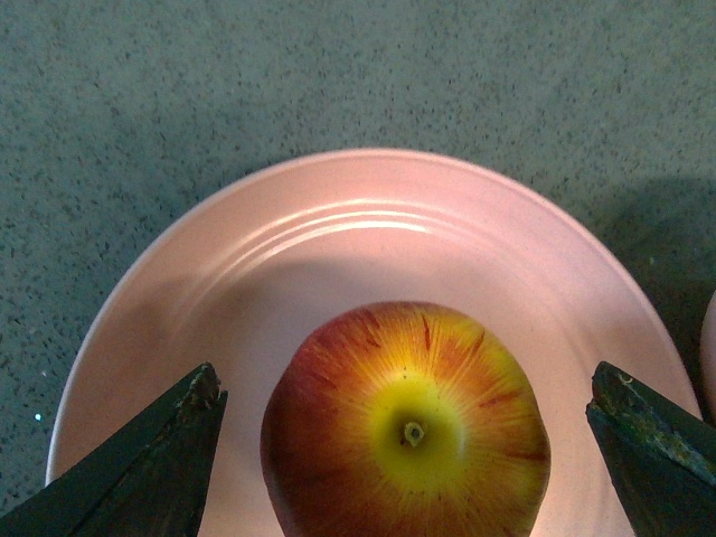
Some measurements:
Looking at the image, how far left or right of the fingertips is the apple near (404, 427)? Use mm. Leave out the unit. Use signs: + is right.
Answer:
+1
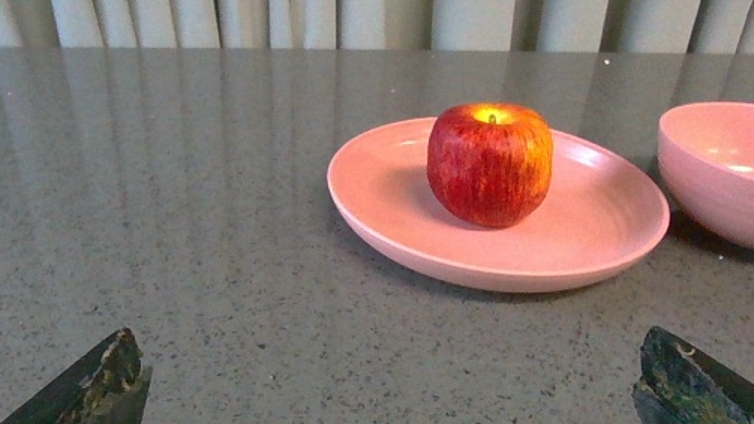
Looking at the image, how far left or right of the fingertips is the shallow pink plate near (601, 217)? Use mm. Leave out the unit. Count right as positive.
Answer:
+155
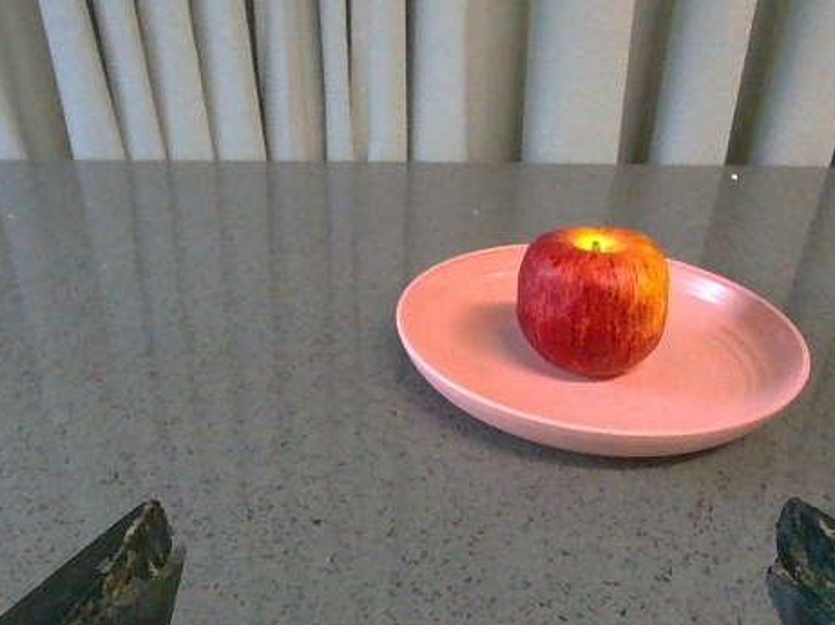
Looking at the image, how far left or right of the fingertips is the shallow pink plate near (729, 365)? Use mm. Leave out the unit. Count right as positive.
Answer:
+155
